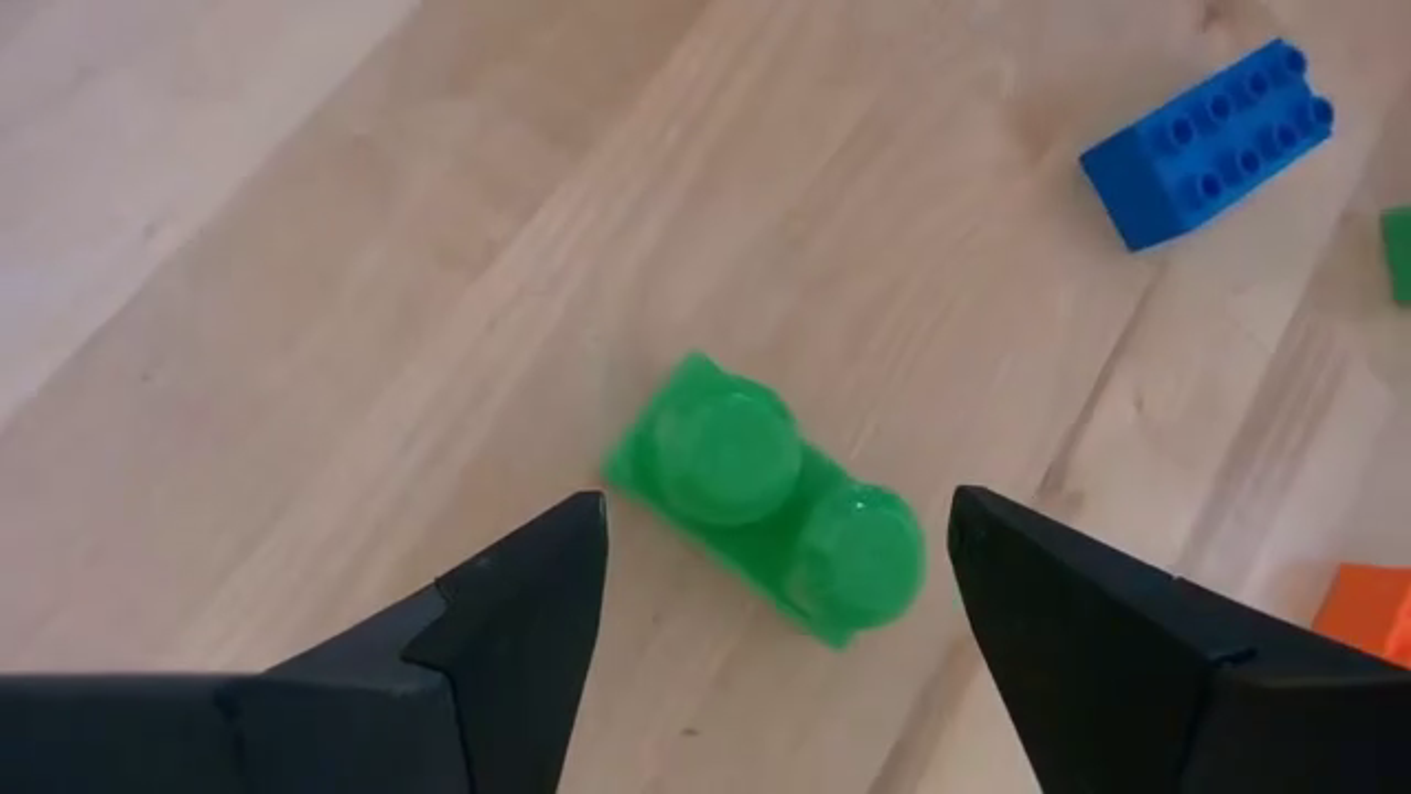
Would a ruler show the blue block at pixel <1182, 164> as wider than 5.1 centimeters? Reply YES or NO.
NO
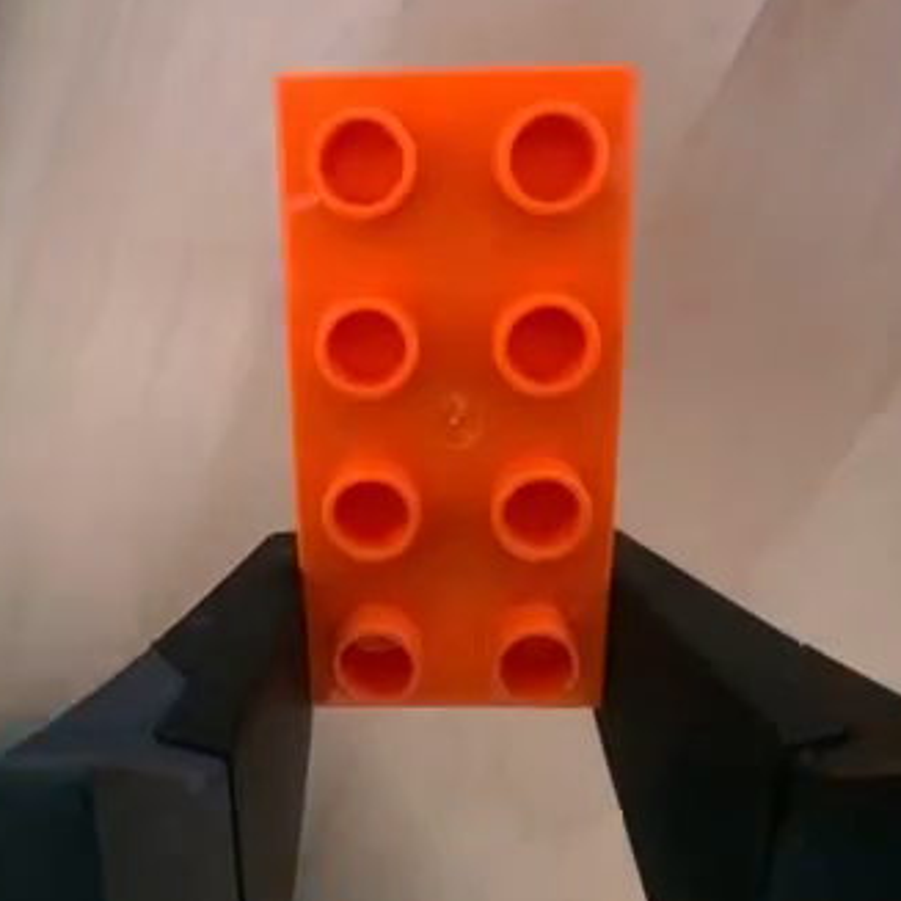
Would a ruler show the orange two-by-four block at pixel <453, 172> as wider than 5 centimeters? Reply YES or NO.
NO
